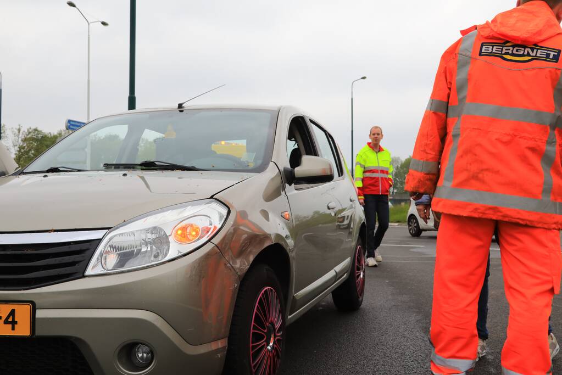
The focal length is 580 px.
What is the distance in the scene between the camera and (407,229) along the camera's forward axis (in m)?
21.0

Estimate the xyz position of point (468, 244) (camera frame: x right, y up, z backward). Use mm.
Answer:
(825, -252, -2537)

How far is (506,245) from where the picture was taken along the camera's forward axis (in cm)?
251

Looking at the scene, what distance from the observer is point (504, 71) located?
2.46 meters

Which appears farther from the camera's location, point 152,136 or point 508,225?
point 152,136

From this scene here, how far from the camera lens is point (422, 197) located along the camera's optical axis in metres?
2.92

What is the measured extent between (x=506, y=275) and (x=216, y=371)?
130 cm

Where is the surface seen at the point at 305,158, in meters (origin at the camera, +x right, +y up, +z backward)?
(0.14, 0.16, -3.24)

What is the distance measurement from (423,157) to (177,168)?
1314 millimetres

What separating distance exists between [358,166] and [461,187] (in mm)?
5602

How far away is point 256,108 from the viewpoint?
3.77 metres

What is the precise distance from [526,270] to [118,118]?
2744 millimetres

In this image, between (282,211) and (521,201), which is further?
(282,211)

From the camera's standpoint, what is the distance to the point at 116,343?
206 centimetres

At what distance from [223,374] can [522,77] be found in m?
1.78

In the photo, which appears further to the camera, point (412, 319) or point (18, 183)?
point (412, 319)

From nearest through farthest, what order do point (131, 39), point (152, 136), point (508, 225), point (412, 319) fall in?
point (508, 225) < point (152, 136) < point (412, 319) < point (131, 39)

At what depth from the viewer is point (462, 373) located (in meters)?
2.48

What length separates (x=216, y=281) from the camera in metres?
2.24

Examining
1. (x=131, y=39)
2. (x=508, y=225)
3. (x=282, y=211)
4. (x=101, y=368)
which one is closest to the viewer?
(x=101, y=368)

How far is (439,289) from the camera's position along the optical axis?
2.60 metres

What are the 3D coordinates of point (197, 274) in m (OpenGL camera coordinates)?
(-0.31, -0.33, -2.17)

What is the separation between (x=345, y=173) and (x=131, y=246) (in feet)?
10.4
